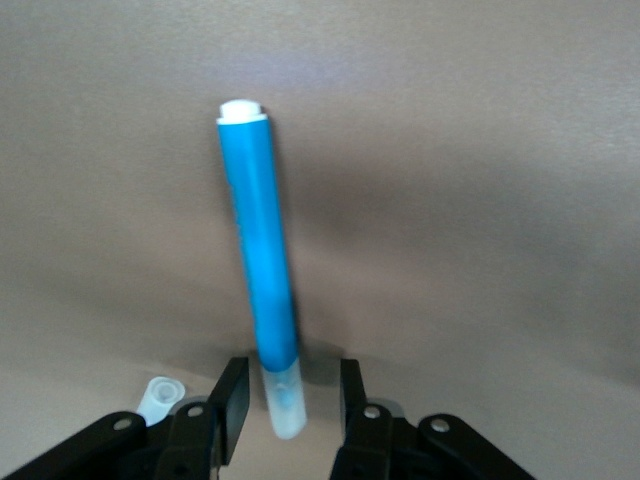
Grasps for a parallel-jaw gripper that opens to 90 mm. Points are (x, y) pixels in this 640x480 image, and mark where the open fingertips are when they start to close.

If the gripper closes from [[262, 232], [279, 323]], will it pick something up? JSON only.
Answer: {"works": false, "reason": "too_narrow"}

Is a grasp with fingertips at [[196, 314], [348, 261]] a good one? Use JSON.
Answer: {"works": true}

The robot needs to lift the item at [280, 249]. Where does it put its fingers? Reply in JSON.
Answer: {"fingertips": [[224, 294], [323, 289]]}

